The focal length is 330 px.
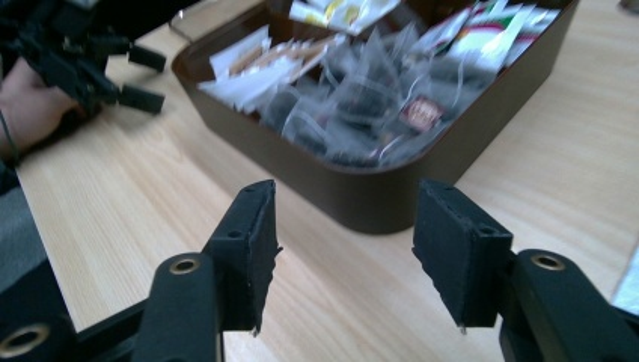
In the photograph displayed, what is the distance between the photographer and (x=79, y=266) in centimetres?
24.4

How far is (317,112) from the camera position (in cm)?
21.4

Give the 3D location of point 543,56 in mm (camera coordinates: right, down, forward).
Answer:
(157, -87, 227)

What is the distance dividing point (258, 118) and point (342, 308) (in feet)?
0.44

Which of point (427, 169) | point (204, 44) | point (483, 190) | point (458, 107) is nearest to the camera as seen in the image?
point (427, 169)

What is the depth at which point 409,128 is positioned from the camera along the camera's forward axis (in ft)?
0.63

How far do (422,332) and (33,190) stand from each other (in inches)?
14.50

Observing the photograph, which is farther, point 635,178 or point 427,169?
point 635,178

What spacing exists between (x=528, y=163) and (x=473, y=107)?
3.05 inches

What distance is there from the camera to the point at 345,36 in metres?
0.27

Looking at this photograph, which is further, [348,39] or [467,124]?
[348,39]

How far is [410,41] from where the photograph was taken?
23.2cm

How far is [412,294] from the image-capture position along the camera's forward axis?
18.3 cm

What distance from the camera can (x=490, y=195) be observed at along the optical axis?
0.21 m

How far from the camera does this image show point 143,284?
8.78 inches

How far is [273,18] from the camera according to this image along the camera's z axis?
334 mm

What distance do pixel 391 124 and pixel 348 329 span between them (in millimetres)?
120

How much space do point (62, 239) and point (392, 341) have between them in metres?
0.27

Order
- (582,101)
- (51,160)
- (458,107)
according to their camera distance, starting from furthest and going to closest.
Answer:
(51,160)
(582,101)
(458,107)

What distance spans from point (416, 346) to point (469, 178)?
0.12 m

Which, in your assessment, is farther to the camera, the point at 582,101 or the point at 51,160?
the point at 51,160

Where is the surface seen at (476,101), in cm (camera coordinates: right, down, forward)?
(8.6, -4.3, 17.7)

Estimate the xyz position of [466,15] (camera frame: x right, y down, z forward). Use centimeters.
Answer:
(12.1, -13.5, 26.7)
